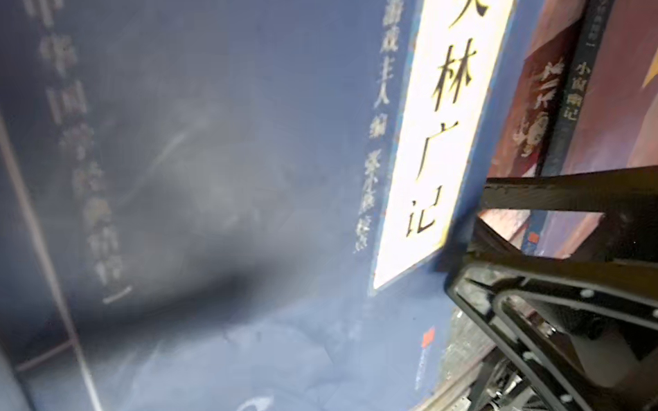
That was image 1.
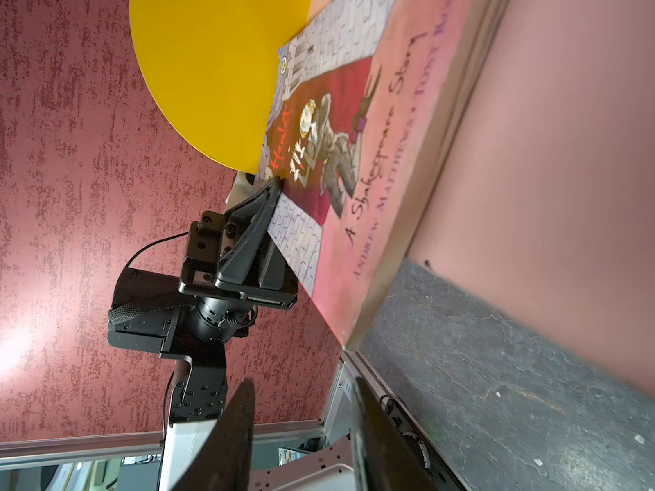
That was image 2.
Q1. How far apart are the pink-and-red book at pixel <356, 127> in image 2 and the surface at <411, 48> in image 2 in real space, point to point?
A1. Roughly 3.0 centimetres.

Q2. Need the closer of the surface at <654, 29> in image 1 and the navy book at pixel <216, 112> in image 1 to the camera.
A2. The navy book at pixel <216, 112> in image 1 is closer.

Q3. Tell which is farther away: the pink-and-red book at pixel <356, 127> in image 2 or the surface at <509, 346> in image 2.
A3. That's the surface at <509, 346> in image 2.

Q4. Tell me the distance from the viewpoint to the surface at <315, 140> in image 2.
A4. About 14.5 centimetres from the camera.

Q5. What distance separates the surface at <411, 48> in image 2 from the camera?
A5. The depth is 8.6 centimetres.

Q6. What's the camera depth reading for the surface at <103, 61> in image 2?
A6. Maybe 43.0 centimetres.

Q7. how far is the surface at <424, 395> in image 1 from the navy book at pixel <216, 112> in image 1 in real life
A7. They're about 17.2 centimetres apart.

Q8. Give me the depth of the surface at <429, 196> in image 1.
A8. Estimated at 13.5 centimetres.

